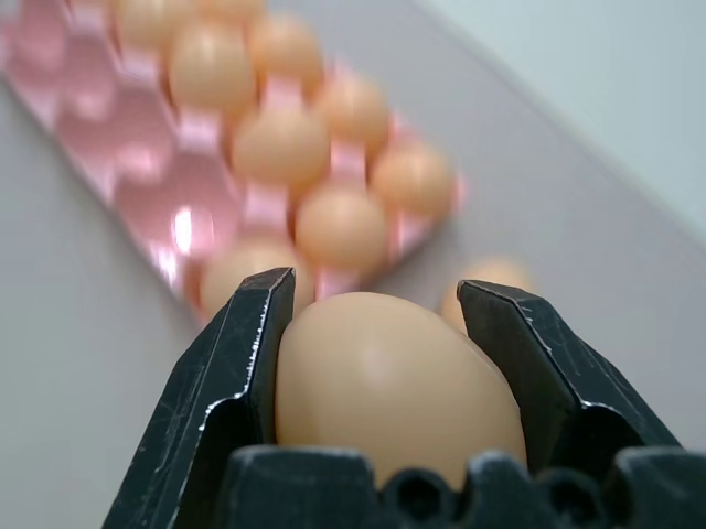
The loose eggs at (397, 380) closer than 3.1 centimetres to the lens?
No
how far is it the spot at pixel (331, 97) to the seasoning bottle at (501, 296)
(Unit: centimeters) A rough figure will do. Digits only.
Seasoning bottle not found
